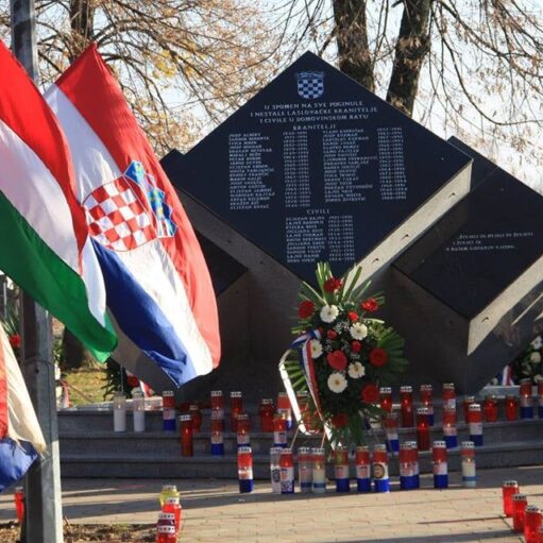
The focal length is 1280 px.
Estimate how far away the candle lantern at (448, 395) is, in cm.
1192.2
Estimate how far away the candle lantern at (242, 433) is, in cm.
1184.4
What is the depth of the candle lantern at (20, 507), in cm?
957.0
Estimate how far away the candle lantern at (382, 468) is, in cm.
1071.9
